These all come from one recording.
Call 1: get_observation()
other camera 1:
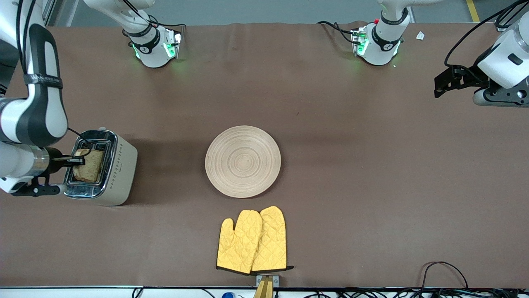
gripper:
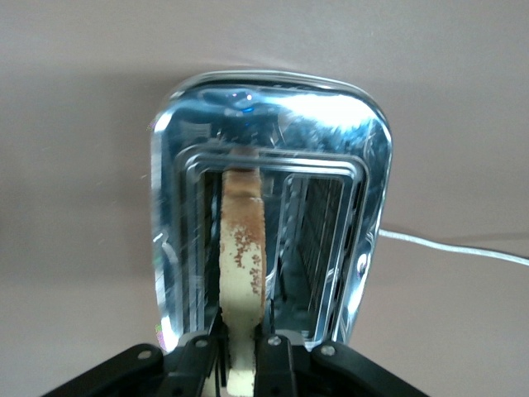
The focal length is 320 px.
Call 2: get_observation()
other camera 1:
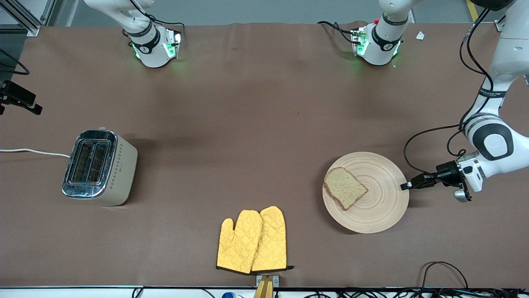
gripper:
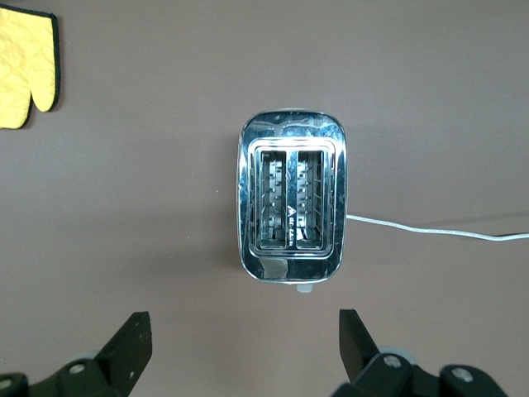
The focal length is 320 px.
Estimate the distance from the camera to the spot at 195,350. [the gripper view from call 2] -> Depth: 0.674 meters.
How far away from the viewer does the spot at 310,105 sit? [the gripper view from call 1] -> About 0.175 meters.
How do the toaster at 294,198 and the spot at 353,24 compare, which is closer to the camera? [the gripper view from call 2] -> It's the toaster at 294,198.
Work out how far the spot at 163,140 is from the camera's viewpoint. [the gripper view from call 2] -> About 0.629 meters from the camera.
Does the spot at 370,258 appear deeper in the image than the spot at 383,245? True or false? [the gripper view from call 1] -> false
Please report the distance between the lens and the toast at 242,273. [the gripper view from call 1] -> About 0.132 meters.
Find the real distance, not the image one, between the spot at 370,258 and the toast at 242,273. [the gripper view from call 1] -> Around 0.128 meters, point to point.
